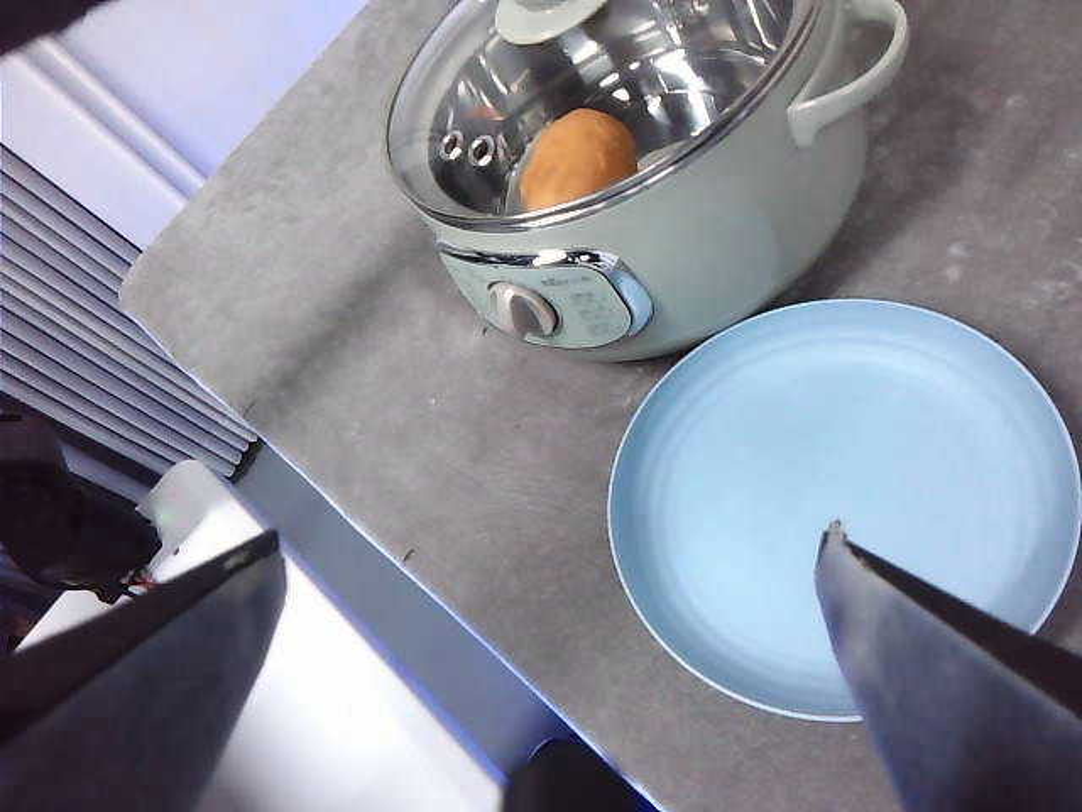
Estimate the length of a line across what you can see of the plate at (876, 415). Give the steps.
Real size ≈ 19.8 cm
Edges: (632, 603), (1047, 398)
Apparent size = √((1047 - 632)² + (603 - 398)²) = 463 px
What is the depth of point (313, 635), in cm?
45.7
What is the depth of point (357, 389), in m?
0.55
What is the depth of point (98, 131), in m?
1.33
